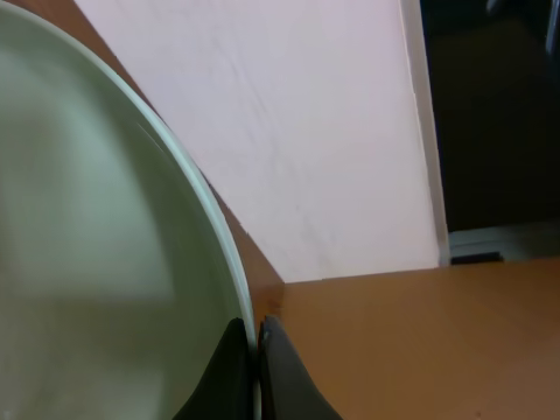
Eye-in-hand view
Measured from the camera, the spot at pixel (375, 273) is 92.5 centimeters away.
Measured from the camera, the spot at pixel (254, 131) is 59.0 centimeters away.
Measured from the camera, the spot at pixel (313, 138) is 59.7 centimeters away.
